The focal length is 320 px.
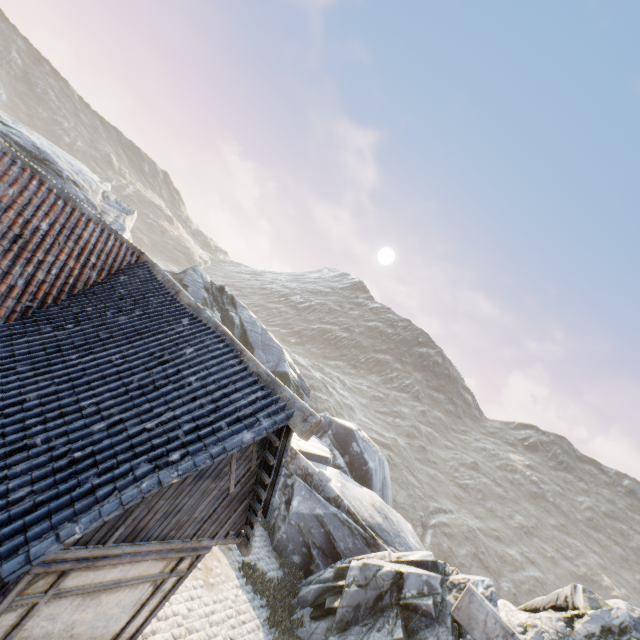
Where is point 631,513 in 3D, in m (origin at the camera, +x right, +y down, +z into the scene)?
(77.69, 48.26, 79.81)

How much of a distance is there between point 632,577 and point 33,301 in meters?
91.5

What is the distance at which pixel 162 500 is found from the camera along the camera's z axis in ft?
14.9

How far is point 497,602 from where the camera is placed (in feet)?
32.9

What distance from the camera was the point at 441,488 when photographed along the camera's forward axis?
4922cm

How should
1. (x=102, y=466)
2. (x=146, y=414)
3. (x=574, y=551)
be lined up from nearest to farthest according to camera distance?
1. (x=102, y=466)
2. (x=146, y=414)
3. (x=574, y=551)

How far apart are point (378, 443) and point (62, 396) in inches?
1876

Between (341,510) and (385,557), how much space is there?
3.54 meters

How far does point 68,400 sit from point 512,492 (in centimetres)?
7717

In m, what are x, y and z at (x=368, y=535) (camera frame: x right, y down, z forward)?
(2.18, 9.68, 14.38)

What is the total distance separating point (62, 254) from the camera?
730cm

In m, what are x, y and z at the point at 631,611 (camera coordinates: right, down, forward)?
(8.37, 7.84, 8.60)

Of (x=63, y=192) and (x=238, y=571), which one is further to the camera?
(x=238, y=571)

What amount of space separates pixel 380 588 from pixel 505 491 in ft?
213

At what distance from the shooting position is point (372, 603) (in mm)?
10055

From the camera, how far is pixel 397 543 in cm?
1830

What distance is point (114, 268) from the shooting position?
332 inches

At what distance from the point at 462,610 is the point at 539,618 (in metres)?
8.03

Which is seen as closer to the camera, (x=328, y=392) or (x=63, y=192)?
(x=63, y=192)

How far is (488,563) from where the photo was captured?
36938 millimetres

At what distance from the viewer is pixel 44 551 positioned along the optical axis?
309 cm

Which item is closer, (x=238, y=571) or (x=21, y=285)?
(x=21, y=285)

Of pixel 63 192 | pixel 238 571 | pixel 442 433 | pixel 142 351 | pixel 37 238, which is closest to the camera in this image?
pixel 142 351
